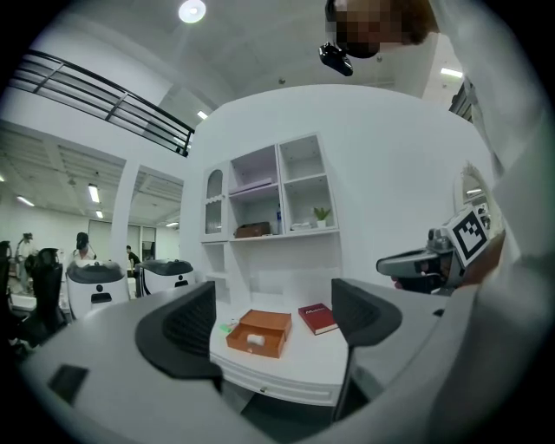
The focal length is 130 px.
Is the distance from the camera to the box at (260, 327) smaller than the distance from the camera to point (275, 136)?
yep
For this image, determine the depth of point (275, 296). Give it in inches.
I'd say 36.4 inches.
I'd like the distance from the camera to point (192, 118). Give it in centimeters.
The camera is 264.7 centimeters from point (192, 118).
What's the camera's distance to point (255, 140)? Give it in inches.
Close to 52.9 inches.
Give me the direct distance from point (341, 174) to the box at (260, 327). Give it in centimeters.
roughly 110.8 centimeters
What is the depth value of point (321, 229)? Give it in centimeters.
The camera is 66.8 centimeters from point (321, 229).
